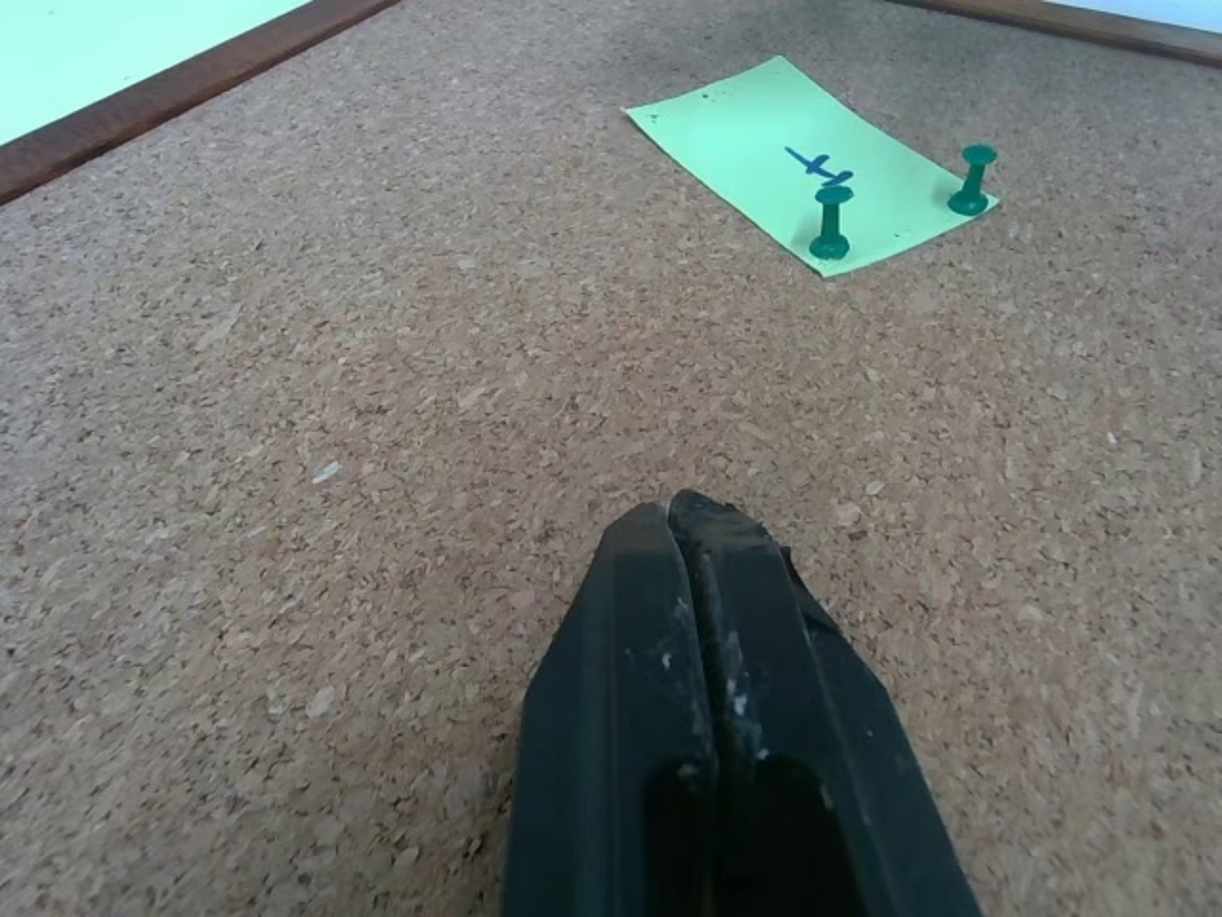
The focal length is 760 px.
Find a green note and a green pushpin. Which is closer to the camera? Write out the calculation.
Green note: at (760, 134), depth ~ 17.8 cm
Green pushpin: at (969, 201), depth ~ 15.8 cm
Compare the depths: 15.8 < 17.8
Answer: green pushpin
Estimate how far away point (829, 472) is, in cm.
11.4
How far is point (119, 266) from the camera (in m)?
0.144
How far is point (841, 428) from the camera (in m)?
0.120
